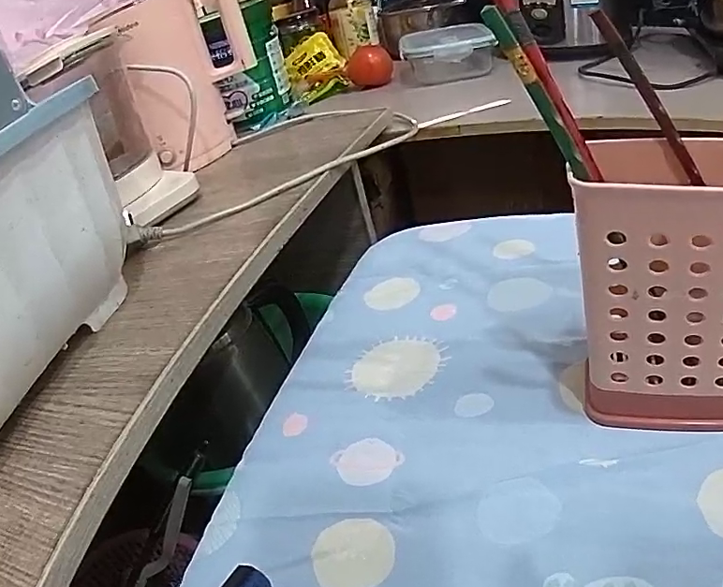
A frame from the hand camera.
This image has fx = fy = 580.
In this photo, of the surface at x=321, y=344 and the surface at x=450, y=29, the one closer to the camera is the surface at x=321, y=344.
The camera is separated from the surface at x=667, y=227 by 219 mm.
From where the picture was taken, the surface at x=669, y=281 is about 233 mm away.
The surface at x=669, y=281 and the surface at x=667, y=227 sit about 28 mm from each other.
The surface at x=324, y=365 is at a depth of 412 mm.
